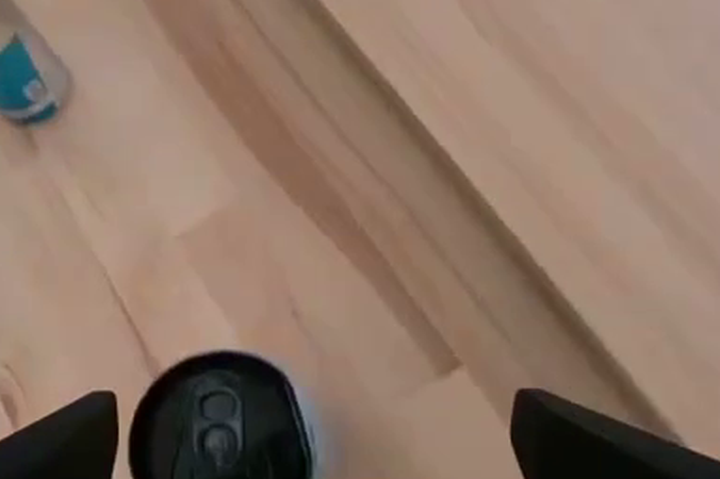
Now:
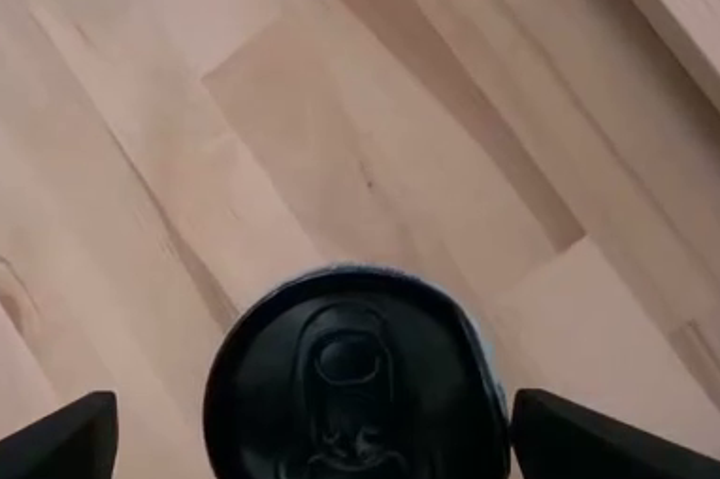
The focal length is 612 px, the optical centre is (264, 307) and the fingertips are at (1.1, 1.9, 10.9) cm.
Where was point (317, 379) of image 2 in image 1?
[200, 422]
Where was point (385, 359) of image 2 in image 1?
[241, 404]
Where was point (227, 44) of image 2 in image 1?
[196, 214]
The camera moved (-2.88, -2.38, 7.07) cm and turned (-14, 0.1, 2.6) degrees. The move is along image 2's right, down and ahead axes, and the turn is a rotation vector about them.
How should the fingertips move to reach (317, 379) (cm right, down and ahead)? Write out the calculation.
Match in image 1: (200, 422)
Lens distortion: small
Without the rotation = (200, 422) rotated by (14, -0.1, -2.6) degrees = (202, 274)
Shift in x = 202 - 317 = -115 px
Pixels from centre = 202 - 264 = -62 px
Depth = (focal length × move right - pixels from centre × move ahead) / shift = (612 × (-2.88) - (-62) × 7.07) / (-115) = (-1762.56 - (-438.34)) / (-115) = -1324.22 / (-115) = 11.5 cm
Right of the camera = (x - centre x) × depth / focal length = (317 - 264) × 11.5 / 612 = 1.0 cm
Down from the camera = (y - centre y) × depth / focal length = (379 - 307) × 11.5 / 612 = 1.4 cm
From the fingertips = (right, down, depth) - fingertips = (1.0, 1.4, 11.5) - (1.1, 1.9, 10.9) = (-0.1, -0.5, 0.6) cm
If I closed now, would that point be between the fingertips? maybe
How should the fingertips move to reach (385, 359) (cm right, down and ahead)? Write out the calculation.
Match in image 1: (241, 404)
Lens distortion: small
Without the rotation = (241, 404) rotated by (14, -0.1, -2.6) degrees = (241, 255)
Shift in x = 241 - 385 = -144 px
Pixels from centre = 241 - 264 = -23 px
Depth = (focal length × move right - pixels from centre × move ahead) / shift = (612 × (-2.88) - (-23) × 7.07) / (-144) = (-1762.56 - (-162.61)) / (-144) = -1599.95 / (-144) = 11.1 cm
Right of the camera = (x - centre x) × depth / focal length = (385 - 264) × 11.1 / 612 = 2.2 cm
Down from the camera = (y - centre y) × depth / focal length = (359 - 307) × 11.1 / 612 = 0.9 cm
From the fingertips = (right, down, depth) - fingertips = (2.2, 0.9, 11.1) - (1.1, 1.9, 10.9) = (1.1, -1.0, 0.2) cm
If I closed now, would that point be between the fingertips? yes
